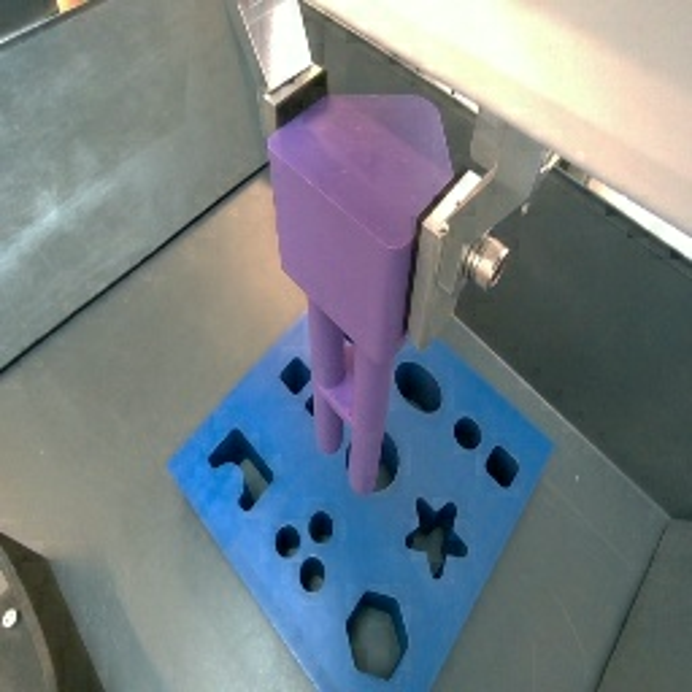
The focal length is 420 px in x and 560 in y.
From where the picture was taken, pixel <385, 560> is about 12 inches away.
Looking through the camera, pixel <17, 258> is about 17 inches away.
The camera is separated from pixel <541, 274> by 14 inches.
